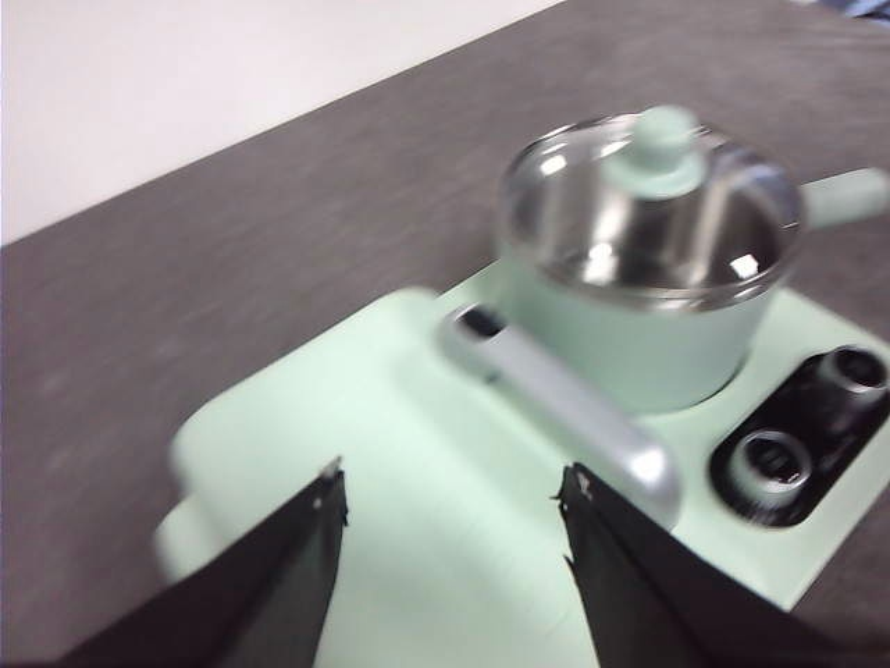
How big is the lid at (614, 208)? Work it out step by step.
Physical span ≈ 15.7 cm
Opposite edges: (502, 208), (801, 208)
Span in the image = 801 − 502 = 299 px
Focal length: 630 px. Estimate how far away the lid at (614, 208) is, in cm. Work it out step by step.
Depth = focal length × physical span ÷ span in the image = 630 × 15.7 ÷ 299 = 33.1 cm
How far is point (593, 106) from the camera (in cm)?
69.9
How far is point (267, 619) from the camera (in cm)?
8.3
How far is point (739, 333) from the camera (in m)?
0.33
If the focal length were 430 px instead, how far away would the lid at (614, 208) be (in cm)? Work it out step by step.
Depth = focal length × physical span ÷ span in the image = 430 × 15.7 ÷ 299 = 22.6 cm
